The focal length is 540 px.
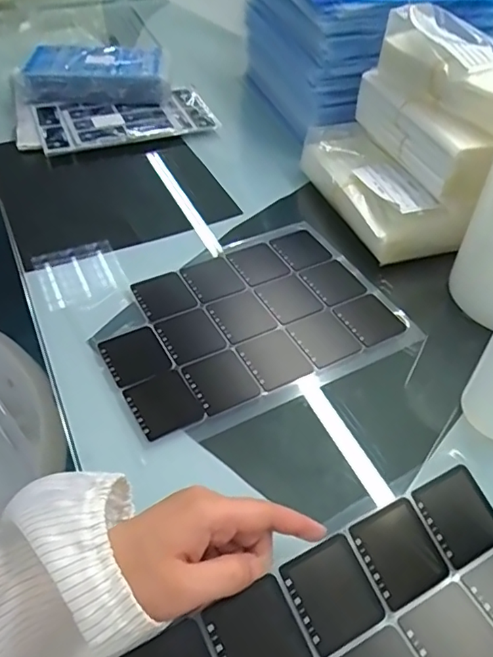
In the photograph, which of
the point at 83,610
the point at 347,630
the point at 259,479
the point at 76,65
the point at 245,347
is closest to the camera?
the point at 83,610

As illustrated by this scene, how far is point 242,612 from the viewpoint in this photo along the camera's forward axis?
1.040 feet

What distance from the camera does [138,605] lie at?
0.891 ft

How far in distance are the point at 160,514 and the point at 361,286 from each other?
315 millimetres

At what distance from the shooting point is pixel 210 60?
4.328ft

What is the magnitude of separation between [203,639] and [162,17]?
46.31 inches

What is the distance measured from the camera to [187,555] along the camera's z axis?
29.8cm

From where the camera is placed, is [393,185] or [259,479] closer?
[259,479]

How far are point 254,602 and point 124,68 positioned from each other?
2.265ft

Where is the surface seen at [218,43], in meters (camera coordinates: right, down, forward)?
(-0.067, -0.682, 1.295)

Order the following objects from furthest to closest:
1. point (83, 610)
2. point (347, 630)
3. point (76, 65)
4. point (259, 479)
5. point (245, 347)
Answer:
point (76, 65), point (245, 347), point (259, 479), point (347, 630), point (83, 610)

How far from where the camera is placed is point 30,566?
0.288 meters

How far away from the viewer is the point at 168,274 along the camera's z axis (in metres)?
0.535

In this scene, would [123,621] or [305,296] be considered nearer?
[123,621]

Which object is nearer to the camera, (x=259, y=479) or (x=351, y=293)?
(x=259, y=479)

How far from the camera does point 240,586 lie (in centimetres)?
30.3

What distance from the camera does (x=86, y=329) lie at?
483mm

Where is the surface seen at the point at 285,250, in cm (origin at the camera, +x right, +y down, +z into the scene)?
(4.1, -8.2, 57.0)

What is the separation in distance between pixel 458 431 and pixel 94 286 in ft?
1.152

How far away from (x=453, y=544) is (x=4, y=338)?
1.981 ft

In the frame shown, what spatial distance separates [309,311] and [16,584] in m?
0.325

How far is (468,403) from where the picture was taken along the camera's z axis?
0.434m

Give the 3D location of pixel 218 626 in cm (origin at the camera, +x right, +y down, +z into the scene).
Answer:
(-1.6, 17.3, 31.2)
